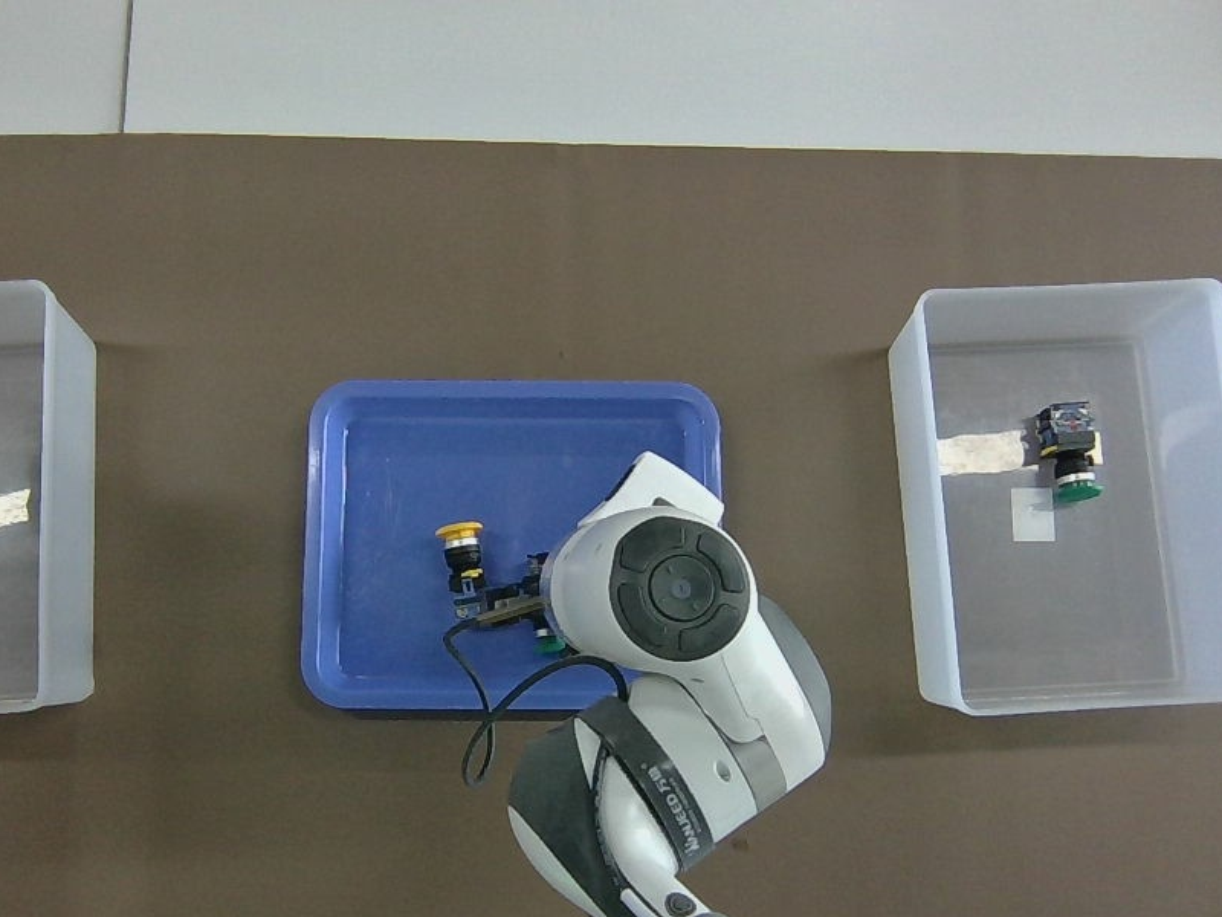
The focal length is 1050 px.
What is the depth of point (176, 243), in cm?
91.5
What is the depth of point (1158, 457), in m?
0.892
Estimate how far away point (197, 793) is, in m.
0.852
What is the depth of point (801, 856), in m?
0.852
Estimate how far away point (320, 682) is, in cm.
84.5
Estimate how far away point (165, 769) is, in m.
0.852
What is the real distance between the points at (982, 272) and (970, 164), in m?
0.100
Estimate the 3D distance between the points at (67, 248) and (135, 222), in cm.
6.2
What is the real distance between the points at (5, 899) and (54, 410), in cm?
38.6
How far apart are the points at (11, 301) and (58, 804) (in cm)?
40.4
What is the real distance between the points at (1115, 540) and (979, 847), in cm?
28.4
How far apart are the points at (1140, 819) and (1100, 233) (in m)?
0.506
